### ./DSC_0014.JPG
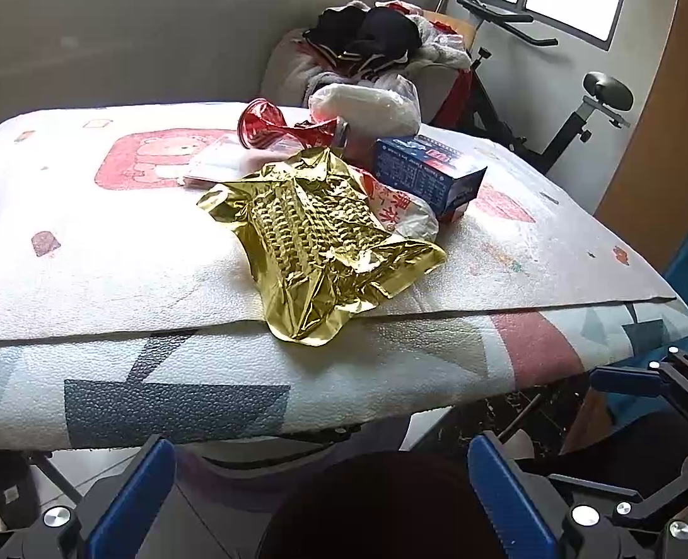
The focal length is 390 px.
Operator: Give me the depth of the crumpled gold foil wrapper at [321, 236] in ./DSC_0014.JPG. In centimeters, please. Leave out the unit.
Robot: 23.0
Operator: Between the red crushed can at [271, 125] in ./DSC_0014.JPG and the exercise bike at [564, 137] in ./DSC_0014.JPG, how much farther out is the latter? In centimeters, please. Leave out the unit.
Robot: 89.7
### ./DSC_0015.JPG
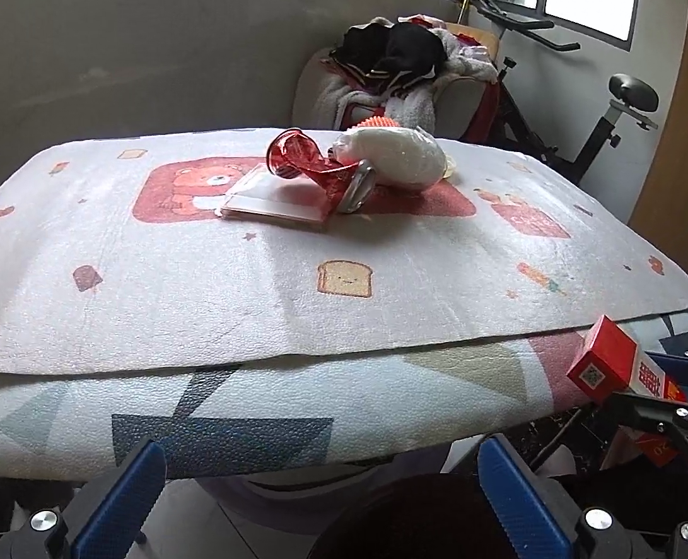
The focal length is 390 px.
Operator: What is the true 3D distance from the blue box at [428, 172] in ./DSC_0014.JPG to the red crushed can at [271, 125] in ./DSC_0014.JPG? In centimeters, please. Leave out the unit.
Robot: 14.3
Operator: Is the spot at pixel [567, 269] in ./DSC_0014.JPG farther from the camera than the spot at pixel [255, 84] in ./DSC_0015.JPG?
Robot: no
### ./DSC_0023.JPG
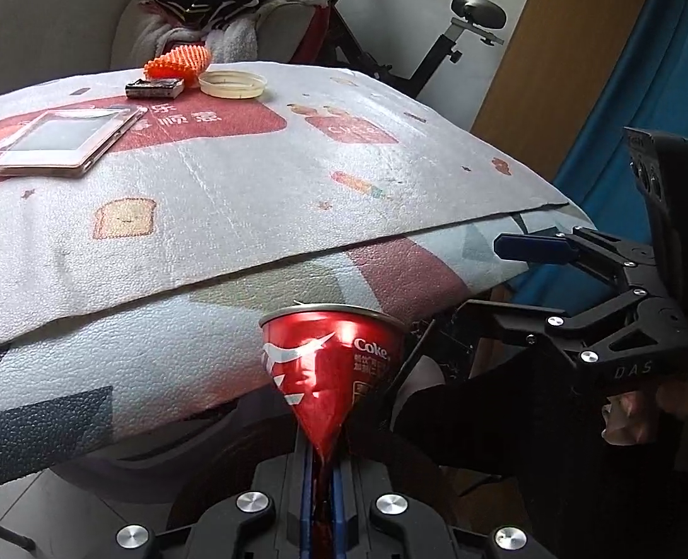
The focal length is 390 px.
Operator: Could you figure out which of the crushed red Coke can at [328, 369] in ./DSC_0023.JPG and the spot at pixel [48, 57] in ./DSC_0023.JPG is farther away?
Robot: spot at pixel [48, 57] in ./DSC_0023.JPG
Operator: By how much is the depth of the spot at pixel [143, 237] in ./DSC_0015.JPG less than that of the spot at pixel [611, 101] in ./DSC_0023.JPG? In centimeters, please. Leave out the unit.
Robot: 46.7
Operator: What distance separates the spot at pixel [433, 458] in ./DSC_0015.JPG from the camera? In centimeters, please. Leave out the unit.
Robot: 52.0
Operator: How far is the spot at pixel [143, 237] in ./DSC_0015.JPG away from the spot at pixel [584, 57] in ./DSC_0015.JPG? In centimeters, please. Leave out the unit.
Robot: 180.5
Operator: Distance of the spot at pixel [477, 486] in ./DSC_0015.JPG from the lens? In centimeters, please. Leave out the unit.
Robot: 32.3
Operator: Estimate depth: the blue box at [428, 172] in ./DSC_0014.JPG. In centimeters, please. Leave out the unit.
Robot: 31.7
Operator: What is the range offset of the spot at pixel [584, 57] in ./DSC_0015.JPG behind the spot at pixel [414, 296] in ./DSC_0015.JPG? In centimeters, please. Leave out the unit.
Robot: 95.3
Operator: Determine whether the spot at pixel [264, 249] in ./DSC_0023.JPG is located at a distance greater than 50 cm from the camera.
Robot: no
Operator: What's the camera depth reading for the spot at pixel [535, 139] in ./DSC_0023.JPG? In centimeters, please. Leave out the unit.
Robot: 97.3
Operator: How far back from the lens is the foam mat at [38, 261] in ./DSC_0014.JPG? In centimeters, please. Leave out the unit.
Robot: 21.1
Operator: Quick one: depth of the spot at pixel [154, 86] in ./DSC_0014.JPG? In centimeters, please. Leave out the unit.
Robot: 103.9
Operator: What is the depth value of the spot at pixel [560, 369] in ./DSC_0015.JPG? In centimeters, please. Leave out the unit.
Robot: 24.4
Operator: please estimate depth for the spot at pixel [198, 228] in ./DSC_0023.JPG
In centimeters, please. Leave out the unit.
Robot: 22.5
